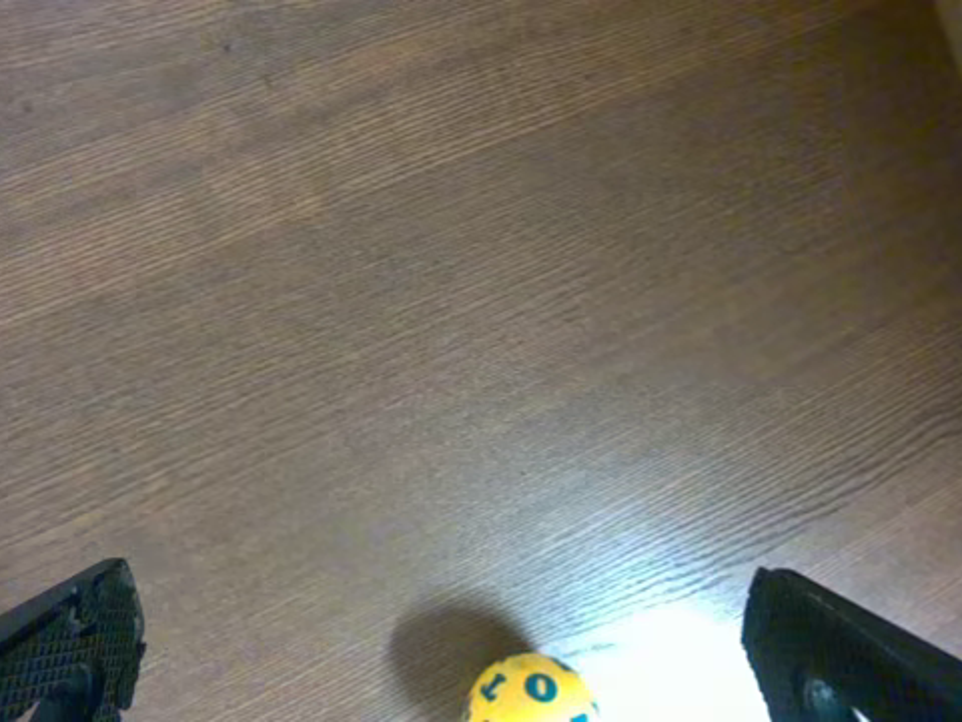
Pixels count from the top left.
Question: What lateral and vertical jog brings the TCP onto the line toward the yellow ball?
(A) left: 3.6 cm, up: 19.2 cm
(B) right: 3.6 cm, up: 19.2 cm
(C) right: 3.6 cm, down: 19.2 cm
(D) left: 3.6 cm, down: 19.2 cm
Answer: (C)

